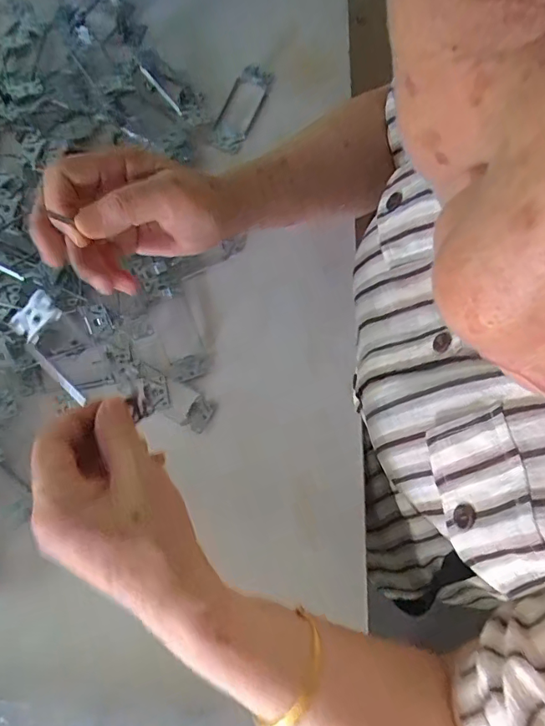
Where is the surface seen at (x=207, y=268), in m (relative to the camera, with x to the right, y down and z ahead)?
(-0.064, -0.093, 0.468)

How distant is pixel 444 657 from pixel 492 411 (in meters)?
0.210

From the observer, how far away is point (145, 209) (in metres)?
0.307

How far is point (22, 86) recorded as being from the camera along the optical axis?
0.500 m

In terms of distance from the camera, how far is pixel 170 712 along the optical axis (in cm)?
34.9

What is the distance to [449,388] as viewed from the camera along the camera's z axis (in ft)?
0.871

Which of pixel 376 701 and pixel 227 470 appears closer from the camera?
pixel 376 701

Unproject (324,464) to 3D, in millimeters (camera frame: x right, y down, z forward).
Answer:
(49, 95, 437)

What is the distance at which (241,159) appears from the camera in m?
0.513

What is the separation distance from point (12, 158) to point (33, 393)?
0.236 m

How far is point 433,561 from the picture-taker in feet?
1.385

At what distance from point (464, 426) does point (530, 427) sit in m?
0.037

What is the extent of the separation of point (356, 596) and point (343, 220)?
1.153 feet

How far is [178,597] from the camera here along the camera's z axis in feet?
0.783

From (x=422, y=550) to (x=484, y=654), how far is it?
16.2cm

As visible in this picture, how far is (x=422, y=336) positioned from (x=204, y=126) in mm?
347

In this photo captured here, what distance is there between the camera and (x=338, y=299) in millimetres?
455

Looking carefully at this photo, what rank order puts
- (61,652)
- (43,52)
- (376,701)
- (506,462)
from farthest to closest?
(43,52) > (61,652) > (376,701) > (506,462)

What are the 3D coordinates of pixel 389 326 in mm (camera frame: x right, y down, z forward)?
(81, -25, 327)

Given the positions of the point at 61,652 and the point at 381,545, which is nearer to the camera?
the point at 61,652

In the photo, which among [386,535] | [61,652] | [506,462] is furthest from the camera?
[386,535]

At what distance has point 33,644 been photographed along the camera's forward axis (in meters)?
0.384
